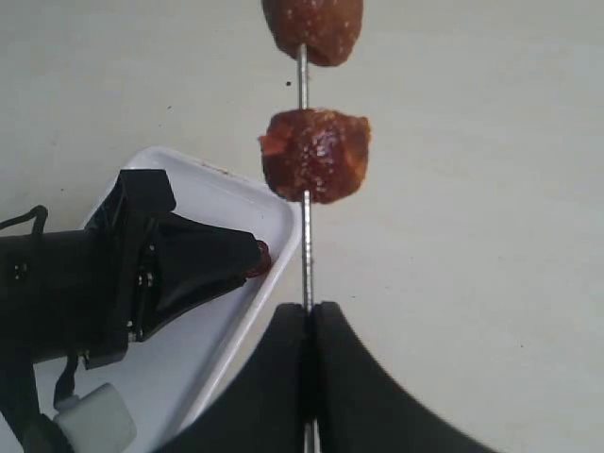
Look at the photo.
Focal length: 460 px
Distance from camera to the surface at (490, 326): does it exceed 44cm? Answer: No
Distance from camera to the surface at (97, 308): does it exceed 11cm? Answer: Yes
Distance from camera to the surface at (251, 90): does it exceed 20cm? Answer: Yes
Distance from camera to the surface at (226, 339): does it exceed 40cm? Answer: No
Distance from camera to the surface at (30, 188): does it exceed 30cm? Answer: Yes
